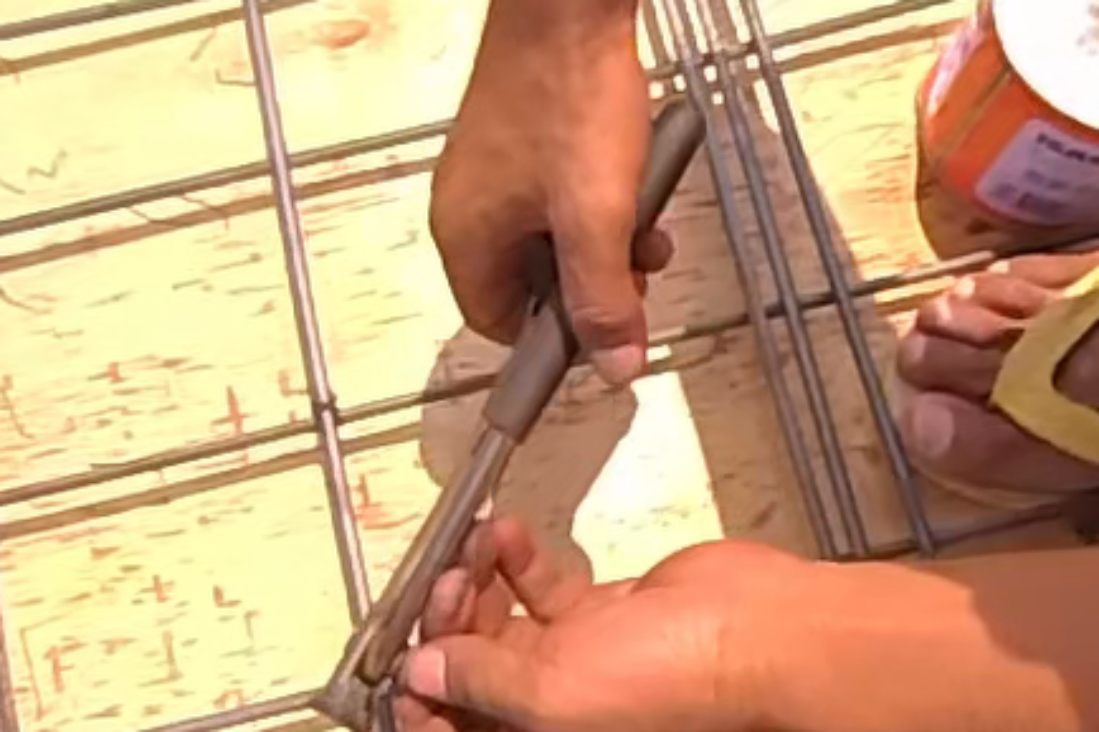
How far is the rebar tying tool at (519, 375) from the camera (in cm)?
45.8
